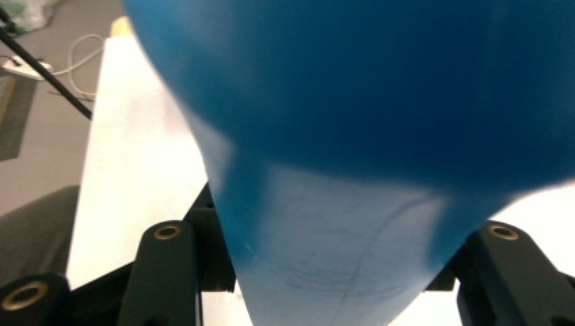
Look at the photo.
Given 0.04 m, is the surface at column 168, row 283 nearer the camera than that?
nope
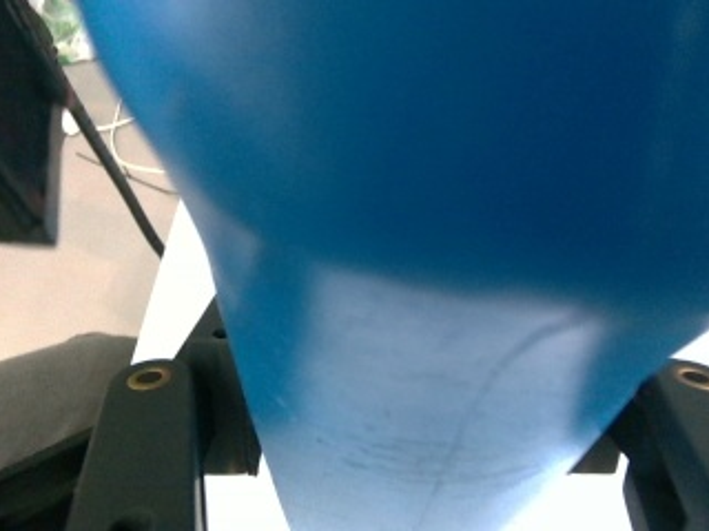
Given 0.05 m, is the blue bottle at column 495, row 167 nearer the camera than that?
yep
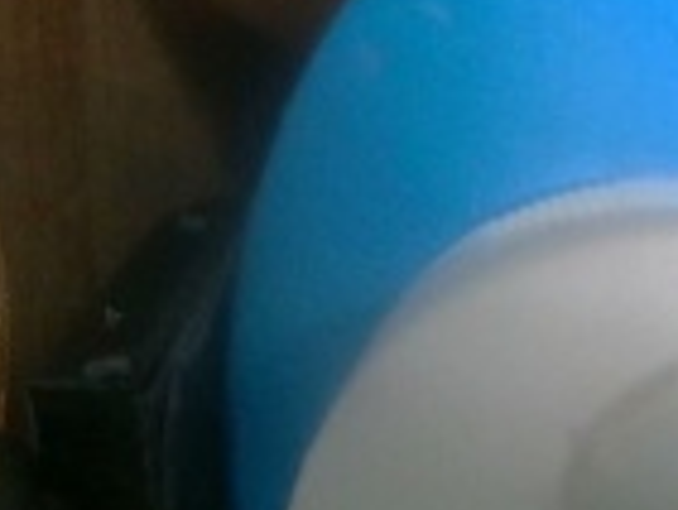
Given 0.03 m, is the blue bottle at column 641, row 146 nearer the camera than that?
nope
